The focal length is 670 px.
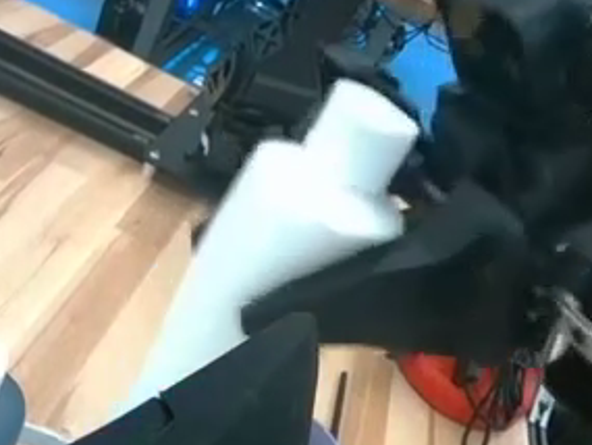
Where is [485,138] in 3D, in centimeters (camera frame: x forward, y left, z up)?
(21.5, -6.2, 2.8)

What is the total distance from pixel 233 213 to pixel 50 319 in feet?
1.113

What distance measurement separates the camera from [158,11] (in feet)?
6.785

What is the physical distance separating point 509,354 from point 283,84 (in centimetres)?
43.1

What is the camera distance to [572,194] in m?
0.207

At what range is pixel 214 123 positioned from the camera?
66.4 centimetres

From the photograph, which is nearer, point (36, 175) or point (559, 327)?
point (559, 327)

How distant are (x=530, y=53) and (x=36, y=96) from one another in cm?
58.1

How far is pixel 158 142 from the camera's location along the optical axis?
677mm

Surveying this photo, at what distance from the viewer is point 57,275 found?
534mm

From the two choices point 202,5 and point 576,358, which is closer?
point 576,358

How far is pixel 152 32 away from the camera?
2.116 meters

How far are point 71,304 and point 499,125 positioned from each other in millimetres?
388

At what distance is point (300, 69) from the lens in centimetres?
58.4

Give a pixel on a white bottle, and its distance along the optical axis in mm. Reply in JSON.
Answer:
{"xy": [279, 211], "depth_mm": 191}

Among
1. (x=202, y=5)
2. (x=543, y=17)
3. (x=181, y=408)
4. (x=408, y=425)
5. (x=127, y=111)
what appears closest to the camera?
(x=181, y=408)

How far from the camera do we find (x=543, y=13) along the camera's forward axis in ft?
0.577

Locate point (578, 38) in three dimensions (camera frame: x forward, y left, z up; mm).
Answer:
(181, -80, 53)
